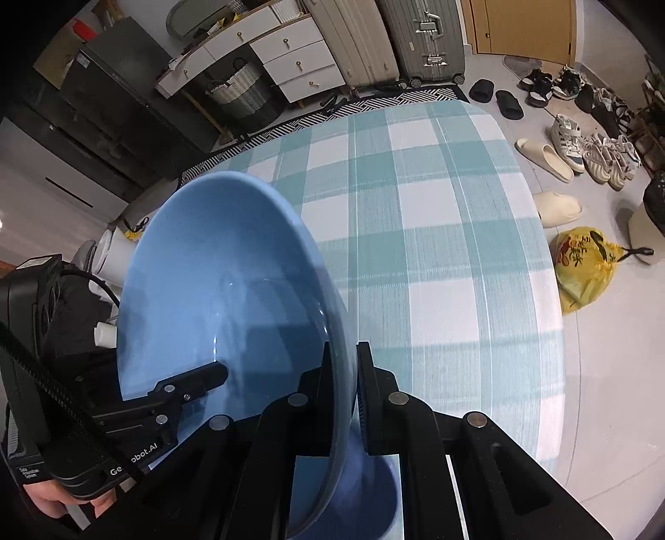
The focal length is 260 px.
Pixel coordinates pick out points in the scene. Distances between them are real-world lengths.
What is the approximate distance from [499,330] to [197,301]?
29.0 cm

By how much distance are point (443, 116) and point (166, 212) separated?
44.6cm

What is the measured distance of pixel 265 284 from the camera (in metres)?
0.162

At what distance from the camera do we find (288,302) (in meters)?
0.158

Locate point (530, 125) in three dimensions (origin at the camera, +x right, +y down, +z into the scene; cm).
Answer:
(84.2, -73.0, 73.6)

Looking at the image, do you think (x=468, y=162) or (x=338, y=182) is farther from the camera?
(x=338, y=182)

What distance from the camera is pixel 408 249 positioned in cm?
30.6

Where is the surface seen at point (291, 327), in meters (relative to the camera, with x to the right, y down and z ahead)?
(-0.032, 0.025, 0.155)

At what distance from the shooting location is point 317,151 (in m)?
0.419

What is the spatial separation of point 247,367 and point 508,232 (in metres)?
0.316

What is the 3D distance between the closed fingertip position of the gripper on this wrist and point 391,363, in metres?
0.160

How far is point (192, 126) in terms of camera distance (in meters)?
1.257

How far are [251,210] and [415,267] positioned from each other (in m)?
0.216

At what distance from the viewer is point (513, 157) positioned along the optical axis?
28.6 centimetres

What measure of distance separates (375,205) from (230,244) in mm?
240

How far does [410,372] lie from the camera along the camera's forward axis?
263 millimetres

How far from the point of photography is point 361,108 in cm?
108.3

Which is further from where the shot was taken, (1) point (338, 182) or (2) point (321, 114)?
(2) point (321, 114)

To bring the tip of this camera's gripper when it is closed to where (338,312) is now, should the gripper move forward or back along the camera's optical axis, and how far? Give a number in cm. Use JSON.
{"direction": "back", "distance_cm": 5.0}

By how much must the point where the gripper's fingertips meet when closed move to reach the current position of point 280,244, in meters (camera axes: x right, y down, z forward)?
(-0.038, -0.062, 0.016)

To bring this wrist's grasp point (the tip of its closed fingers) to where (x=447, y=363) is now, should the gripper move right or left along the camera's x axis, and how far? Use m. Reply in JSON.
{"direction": "right", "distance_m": 0.112}

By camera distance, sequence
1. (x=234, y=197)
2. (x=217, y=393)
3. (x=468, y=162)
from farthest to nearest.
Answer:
(x=468, y=162) → (x=217, y=393) → (x=234, y=197)

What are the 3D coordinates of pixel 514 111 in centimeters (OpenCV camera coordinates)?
(78.8, -80.9, 76.1)

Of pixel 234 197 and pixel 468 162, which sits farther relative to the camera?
pixel 468 162

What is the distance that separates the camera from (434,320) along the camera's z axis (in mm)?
270

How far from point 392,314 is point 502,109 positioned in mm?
1208

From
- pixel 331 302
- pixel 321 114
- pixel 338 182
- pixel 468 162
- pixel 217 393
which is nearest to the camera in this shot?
pixel 331 302
